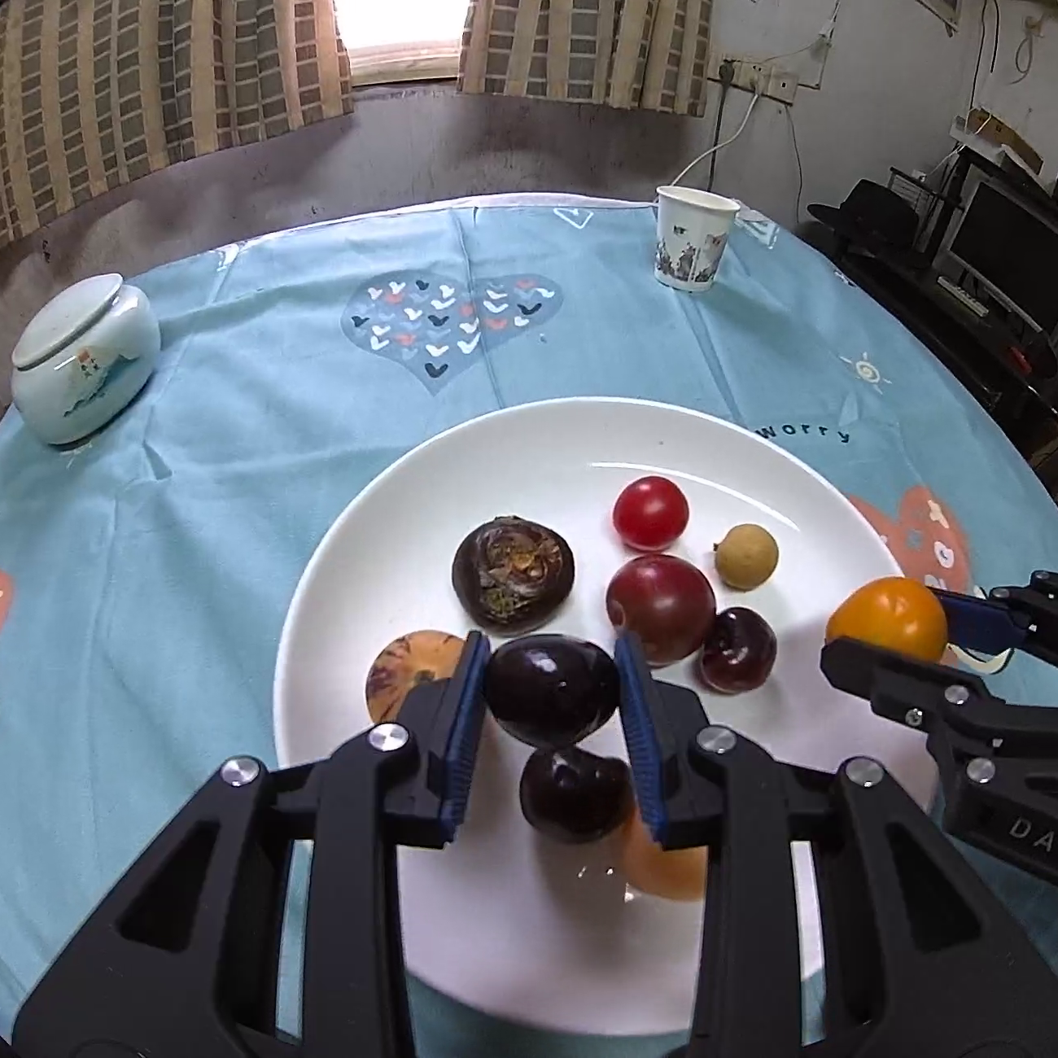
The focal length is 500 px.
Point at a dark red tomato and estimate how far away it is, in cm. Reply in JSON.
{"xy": [652, 512], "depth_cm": 19.9}
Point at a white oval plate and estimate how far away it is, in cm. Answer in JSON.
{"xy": [525, 927], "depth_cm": 12.1}
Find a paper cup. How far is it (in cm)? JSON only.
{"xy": [692, 218], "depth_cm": 33.5}
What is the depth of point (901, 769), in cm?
14.4
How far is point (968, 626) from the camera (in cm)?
12.0
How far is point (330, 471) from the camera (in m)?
0.238
